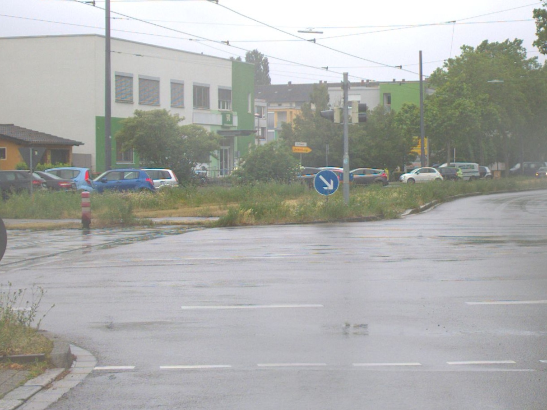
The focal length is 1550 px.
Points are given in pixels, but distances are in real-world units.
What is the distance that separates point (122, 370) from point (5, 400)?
1.42 meters

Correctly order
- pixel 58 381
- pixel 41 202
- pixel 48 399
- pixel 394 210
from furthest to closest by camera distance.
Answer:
pixel 41 202 > pixel 394 210 > pixel 58 381 > pixel 48 399

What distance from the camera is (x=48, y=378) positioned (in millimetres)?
10614

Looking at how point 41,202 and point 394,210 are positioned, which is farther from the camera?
point 41,202

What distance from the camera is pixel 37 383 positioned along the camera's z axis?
10.2m

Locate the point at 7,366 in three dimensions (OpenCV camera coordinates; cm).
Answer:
(-184, 111, 1078)

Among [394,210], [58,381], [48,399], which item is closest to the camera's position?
[48,399]

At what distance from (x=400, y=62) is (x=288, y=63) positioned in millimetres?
2630

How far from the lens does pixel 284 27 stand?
3593cm

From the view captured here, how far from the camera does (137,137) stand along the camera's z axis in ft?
257

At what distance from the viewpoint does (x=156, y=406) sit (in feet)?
30.9

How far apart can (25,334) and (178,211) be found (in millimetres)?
31581

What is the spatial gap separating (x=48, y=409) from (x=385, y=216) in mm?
27340

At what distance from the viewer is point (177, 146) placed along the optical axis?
78.3 m

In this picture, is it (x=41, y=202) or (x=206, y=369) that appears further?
(x=41, y=202)

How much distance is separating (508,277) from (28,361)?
937 cm

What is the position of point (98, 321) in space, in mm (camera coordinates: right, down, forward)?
(-1614, 1066, 14334)

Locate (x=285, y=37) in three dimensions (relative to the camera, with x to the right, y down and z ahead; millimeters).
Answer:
(293, -3858, 35865)

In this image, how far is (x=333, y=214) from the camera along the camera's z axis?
3576 centimetres

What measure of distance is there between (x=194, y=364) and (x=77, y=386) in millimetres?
1234

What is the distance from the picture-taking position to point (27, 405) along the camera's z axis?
373 inches

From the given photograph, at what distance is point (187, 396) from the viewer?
9.84m
